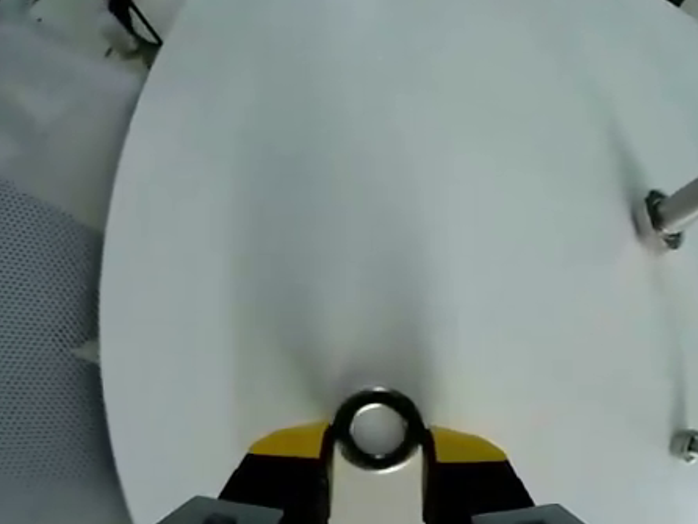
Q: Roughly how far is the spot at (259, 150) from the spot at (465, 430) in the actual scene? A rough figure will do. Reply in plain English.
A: Close to 16 cm.
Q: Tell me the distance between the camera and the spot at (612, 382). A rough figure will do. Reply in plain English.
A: Its depth is about 11 cm.
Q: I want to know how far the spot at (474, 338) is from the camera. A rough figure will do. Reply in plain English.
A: Estimated at 12 cm.
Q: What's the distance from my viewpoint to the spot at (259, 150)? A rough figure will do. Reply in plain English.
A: Depth: 16 cm.
